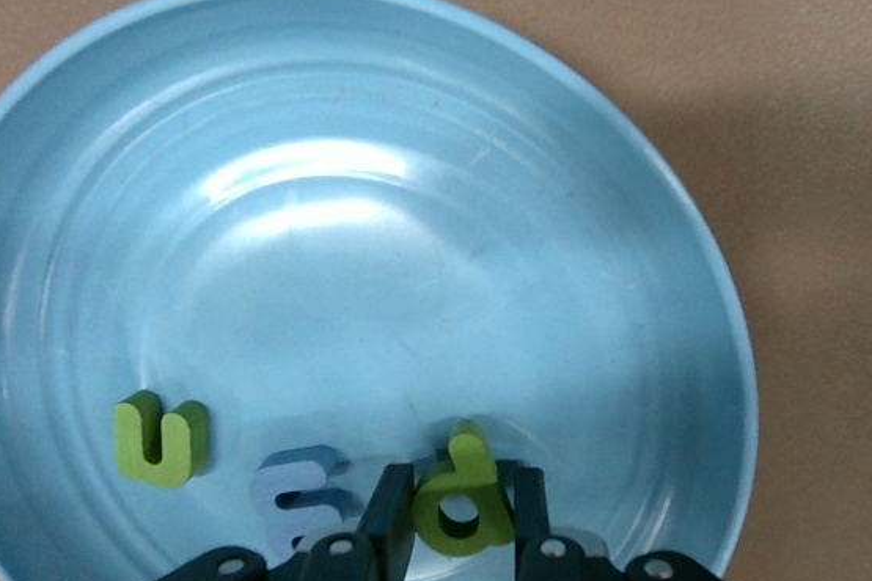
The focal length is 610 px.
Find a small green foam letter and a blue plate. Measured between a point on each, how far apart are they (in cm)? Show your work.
Small green foam letter: pixel (161, 448), depth: about 16.9 cm
Blue plate: pixel (318, 208), depth: about 15.1 cm
Difference across the image: about 8.1 cm
Depth difference = 16.9 - 15.1 = 1.8 cm
Distance = sqrt(difference across the image^2 + depth difference^2) = sqrt(8.1^2 + 1.8^2) = 8.3 cm
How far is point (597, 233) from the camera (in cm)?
14.2
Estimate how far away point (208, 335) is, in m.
0.162
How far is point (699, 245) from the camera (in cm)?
12.3
